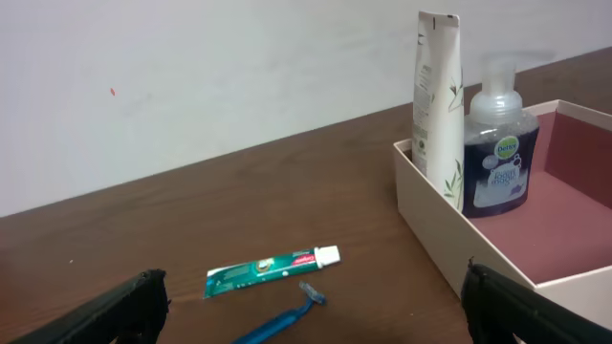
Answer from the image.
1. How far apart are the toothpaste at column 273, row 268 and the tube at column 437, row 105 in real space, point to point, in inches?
8.5
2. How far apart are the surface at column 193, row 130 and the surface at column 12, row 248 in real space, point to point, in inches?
12.9
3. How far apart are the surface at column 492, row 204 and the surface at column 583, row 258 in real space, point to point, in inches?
3.2
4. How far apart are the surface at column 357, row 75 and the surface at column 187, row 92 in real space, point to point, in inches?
12.3
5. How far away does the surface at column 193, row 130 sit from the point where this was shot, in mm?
578
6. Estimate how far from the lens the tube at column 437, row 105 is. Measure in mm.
242
